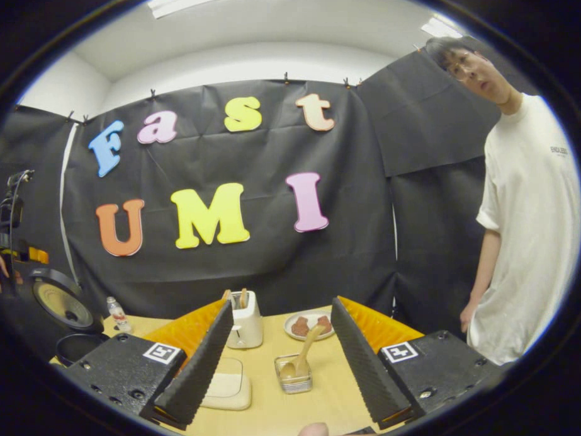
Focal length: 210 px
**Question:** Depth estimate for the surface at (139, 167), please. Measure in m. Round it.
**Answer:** approximately 0.77m

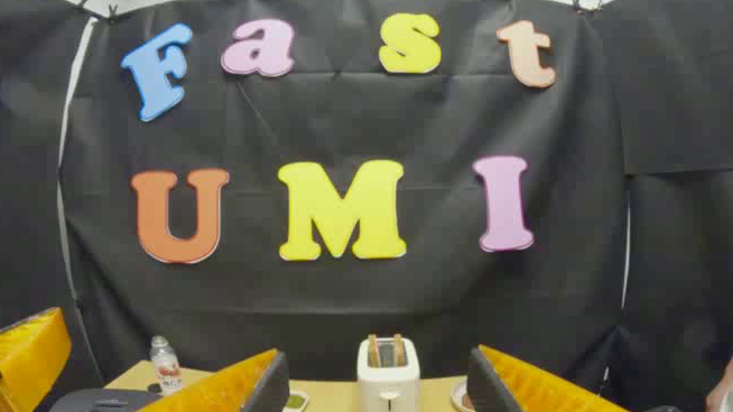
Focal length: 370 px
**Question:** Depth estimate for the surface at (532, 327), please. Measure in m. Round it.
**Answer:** approximately 0.95m

